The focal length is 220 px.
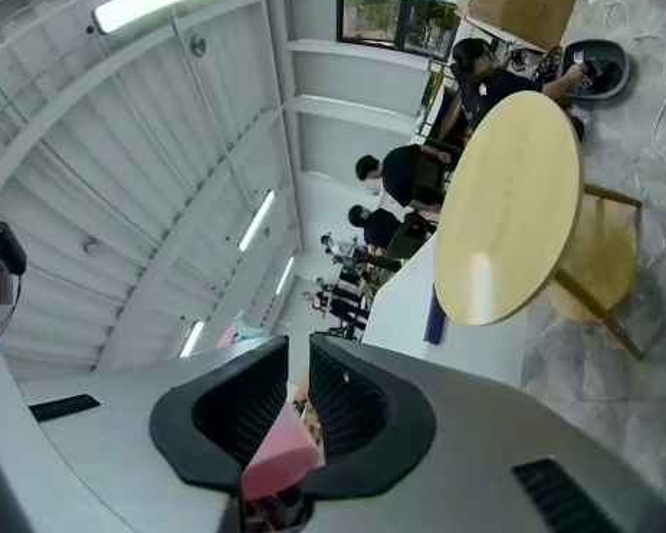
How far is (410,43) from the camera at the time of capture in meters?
1.736

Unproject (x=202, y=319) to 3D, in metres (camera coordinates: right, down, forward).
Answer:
(-2.024, 0.911, 3.052)

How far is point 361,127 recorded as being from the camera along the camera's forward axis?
2954mm

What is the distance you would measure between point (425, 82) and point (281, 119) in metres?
2.156

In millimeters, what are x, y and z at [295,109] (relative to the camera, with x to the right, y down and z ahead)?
(-506, -2423, 2800)

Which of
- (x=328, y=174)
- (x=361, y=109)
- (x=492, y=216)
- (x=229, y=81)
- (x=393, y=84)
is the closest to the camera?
(x=492, y=216)

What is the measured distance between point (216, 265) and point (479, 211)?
3.225m

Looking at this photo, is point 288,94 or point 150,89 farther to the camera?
point 288,94

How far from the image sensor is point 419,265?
1376mm

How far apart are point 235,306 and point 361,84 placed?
4199 mm

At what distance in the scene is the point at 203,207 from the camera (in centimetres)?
198.8

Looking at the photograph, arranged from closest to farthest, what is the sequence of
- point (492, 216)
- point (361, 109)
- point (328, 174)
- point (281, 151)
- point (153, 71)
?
point (492, 216) < point (153, 71) < point (361, 109) < point (281, 151) < point (328, 174)

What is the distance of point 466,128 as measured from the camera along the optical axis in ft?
5.952

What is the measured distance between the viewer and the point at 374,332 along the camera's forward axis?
6.060ft

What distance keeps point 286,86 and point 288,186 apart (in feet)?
6.460

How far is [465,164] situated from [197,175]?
2.389 m

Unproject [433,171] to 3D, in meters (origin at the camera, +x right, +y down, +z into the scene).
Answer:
(0.927, -0.812, 1.792)

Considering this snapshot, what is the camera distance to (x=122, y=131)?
0.926 metres

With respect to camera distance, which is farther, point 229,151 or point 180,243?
point 229,151

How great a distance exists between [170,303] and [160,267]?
28.55 inches

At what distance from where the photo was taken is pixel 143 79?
84.7 centimetres

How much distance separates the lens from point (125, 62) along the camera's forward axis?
0.588 m
